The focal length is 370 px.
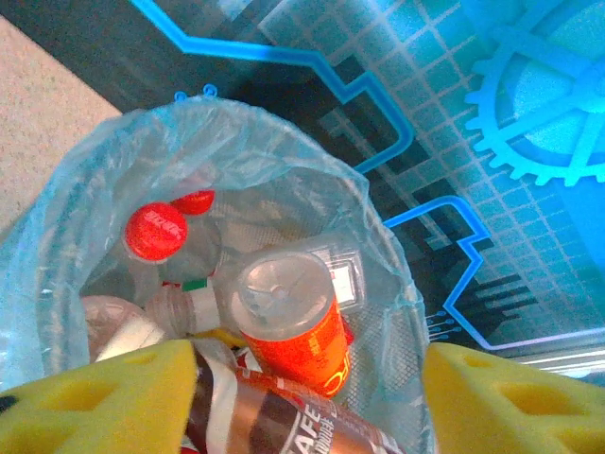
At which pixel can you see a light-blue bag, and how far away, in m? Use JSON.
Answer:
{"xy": [284, 161], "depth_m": 0.249}

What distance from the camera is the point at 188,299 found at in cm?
27.2

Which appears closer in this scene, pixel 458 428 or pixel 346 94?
pixel 458 428

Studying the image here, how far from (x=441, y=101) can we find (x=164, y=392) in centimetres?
44.3

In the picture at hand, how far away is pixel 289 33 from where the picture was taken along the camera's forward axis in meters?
0.398

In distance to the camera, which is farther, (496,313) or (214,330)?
(496,313)

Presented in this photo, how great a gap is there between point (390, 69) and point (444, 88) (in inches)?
2.61

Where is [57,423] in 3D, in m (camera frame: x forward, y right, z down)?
(0.057, -0.039, 0.031)

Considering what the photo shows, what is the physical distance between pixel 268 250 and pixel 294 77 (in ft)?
0.761

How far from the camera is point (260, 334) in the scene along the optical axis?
0.189 metres

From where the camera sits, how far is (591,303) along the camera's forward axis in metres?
0.662

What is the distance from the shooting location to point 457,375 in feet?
0.242

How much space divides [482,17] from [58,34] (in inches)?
18.65

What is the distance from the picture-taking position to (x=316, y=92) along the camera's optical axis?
443mm

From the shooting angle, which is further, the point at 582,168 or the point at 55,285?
the point at 582,168

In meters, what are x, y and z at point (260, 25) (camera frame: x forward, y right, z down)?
(0.395, -0.045, -0.218)

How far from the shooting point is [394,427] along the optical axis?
0.254m

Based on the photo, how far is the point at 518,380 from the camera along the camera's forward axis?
6.9 cm

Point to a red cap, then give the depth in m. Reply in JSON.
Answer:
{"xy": [156, 230], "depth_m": 0.193}
